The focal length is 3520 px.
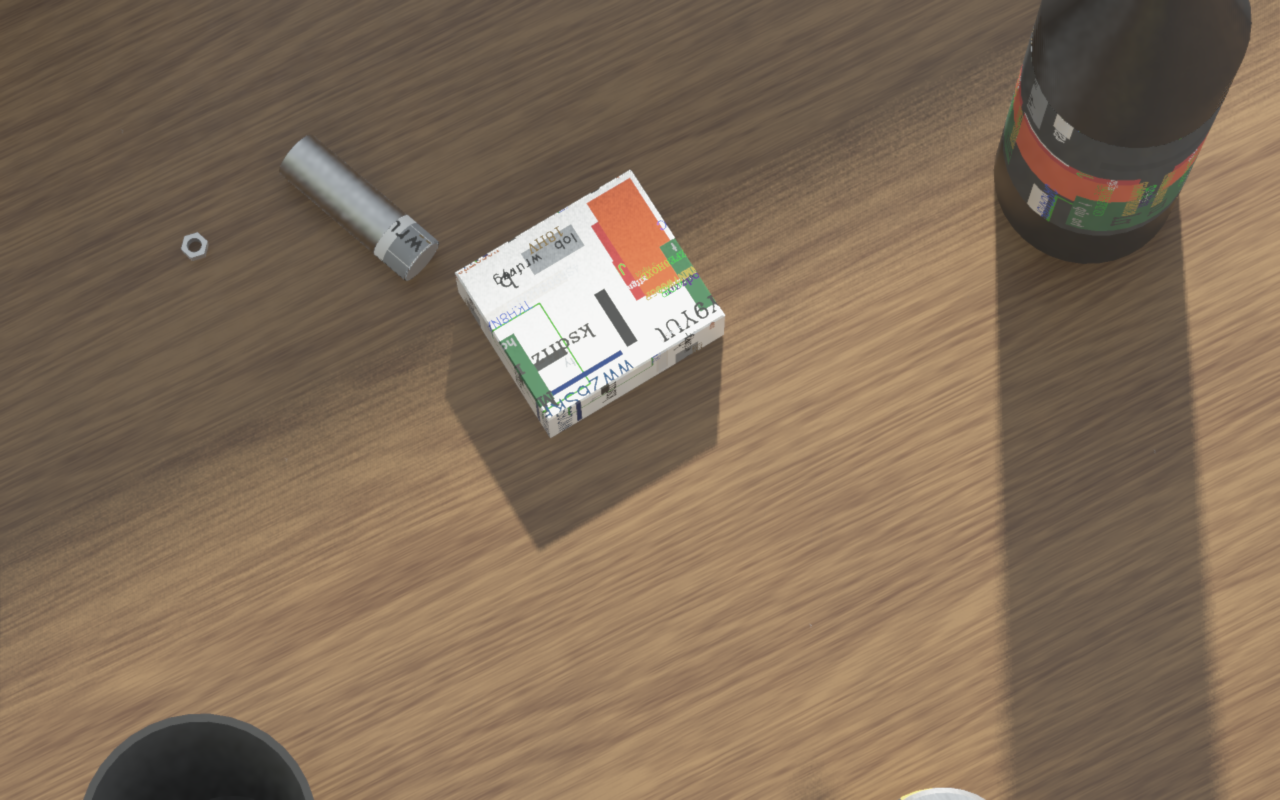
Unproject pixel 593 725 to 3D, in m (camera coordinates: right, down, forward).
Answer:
(-0.018, 0.129, 1.396)

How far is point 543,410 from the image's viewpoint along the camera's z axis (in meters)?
1.397

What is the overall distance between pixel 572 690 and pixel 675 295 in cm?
16.3

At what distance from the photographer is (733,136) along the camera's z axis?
1.457 metres

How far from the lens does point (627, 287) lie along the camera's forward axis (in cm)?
141.0

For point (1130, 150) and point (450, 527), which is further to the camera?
point (450, 527)

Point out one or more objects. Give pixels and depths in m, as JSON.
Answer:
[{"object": "battery", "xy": [358, 207], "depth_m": 1.428}, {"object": "nut", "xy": [194, 239], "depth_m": 1.444}]

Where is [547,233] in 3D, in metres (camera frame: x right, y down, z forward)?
(-0.037, -0.067, 1.415)

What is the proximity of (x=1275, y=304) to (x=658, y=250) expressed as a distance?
254 millimetres

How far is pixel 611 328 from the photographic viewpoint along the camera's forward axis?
1.406 metres

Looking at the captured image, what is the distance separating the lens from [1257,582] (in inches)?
55.48

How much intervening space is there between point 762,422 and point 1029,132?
0.169 m

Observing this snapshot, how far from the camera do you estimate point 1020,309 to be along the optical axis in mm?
1438

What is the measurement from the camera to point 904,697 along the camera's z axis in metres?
1.398

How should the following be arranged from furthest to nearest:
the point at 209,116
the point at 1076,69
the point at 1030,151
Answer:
the point at 209,116 > the point at 1030,151 > the point at 1076,69

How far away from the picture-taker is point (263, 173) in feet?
4.769

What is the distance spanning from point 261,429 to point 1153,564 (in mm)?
364

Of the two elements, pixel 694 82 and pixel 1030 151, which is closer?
pixel 1030 151
